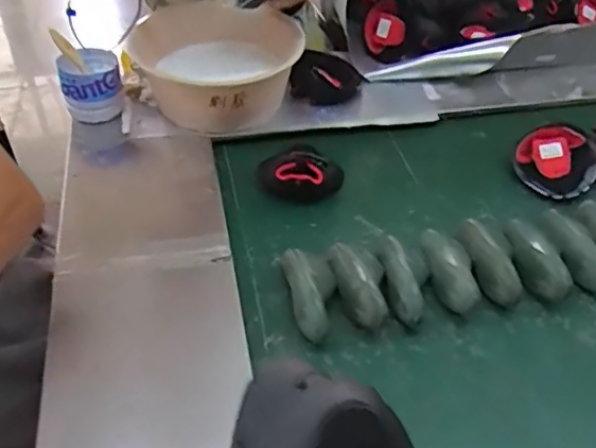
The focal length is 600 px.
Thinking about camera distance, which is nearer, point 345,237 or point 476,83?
point 345,237

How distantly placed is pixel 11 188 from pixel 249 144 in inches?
18.16

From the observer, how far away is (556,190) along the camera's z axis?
1016mm

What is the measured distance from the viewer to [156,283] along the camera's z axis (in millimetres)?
840

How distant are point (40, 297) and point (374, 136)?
24.93 inches

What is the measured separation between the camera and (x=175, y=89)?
105.2cm

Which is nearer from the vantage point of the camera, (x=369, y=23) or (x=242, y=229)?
(x=242, y=229)

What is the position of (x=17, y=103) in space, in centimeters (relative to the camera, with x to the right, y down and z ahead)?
(-114.3, -49.1, 246.0)

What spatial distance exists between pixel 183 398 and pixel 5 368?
0.291 m

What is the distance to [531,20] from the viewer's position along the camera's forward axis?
1.213 meters

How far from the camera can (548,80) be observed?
1.242m

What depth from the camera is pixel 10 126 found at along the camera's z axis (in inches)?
97.75

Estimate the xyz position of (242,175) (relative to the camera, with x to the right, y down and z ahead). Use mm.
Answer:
(-97, -84, 1048)

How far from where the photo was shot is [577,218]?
3.140 ft

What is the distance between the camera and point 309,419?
0.422 meters

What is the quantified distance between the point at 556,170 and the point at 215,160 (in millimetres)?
588

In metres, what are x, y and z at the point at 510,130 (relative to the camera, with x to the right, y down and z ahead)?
(0.398, -0.176, 1.131)

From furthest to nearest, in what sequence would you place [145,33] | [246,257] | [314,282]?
1. [145,33]
2. [246,257]
3. [314,282]

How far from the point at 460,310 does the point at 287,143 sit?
1.450 ft

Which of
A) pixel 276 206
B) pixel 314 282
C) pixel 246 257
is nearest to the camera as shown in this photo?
pixel 314 282

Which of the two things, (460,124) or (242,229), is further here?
(460,124)

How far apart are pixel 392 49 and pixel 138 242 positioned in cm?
71.5

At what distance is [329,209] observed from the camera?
3.271 feet
